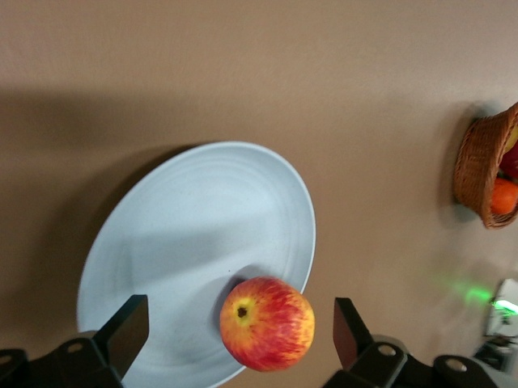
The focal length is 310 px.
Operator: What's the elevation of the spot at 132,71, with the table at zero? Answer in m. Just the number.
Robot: 0.000
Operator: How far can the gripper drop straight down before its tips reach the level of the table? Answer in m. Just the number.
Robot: 0.092
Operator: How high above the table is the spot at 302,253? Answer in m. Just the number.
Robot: 0.021
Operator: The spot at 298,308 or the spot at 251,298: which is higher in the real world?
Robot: spot at 298,308
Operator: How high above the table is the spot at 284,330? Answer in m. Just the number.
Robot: 0.069
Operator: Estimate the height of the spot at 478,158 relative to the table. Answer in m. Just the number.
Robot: 0.036
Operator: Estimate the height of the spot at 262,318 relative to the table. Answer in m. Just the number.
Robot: 0.054
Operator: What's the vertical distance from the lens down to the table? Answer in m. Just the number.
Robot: 0.206
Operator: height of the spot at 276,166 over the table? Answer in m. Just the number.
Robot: 0.023
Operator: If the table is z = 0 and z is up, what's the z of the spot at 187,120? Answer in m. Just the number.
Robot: 0.000
